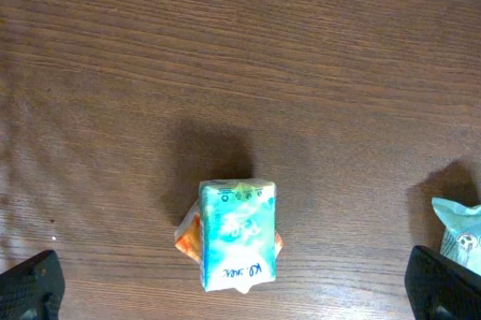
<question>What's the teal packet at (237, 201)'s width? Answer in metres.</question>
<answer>Around 0.051 m across.</answer>
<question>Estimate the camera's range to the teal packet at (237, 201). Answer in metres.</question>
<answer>Roughly 0.238 m from the viewpoint.</answer>
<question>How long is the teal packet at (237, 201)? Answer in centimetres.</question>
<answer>7.7 cm, roughly.</answer>
